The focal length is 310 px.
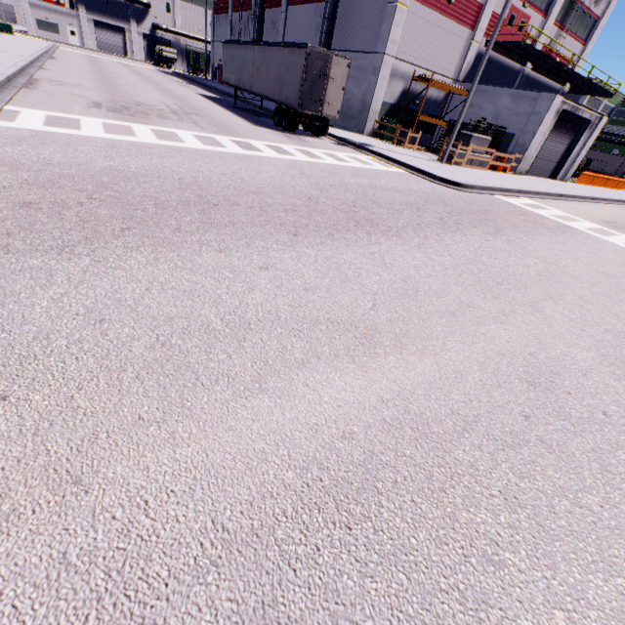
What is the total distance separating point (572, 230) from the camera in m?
11.5

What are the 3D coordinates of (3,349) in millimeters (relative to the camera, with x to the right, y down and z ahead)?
(-2525, 299, 2553)

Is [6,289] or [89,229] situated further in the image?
[89,229]

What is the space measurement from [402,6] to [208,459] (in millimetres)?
27754

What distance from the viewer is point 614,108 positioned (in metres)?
70.2

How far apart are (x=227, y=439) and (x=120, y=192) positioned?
17.9ft

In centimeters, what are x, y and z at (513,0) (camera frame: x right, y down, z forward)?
(1513, -2353, 2356)

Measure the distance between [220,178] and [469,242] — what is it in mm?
6335

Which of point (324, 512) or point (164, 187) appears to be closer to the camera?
point (324, 512)

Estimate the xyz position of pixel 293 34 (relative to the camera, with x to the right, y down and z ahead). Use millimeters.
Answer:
(-1808, -26380, 29672)

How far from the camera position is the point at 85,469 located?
1968 mm

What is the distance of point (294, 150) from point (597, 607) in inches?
573

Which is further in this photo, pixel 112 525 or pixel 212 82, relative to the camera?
pixel 212 82

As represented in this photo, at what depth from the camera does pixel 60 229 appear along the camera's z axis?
14.0 ft

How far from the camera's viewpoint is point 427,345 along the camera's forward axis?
3799 millimetres

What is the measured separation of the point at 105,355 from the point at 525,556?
3.50 metres

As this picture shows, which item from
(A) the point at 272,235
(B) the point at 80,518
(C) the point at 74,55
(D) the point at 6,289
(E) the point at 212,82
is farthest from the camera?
(E) the point at 212,82

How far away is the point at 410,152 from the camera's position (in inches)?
798

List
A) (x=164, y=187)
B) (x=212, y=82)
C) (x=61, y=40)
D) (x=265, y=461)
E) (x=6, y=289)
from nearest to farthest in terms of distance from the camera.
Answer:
(x=265, y=461) → (x=6, y=289) → (x=164, y=187) → (x=212, y=82) → (x=61, y=40)

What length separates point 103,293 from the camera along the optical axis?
336 cm

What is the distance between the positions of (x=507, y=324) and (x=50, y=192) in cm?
751

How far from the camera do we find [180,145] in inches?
383

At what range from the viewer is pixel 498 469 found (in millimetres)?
2582
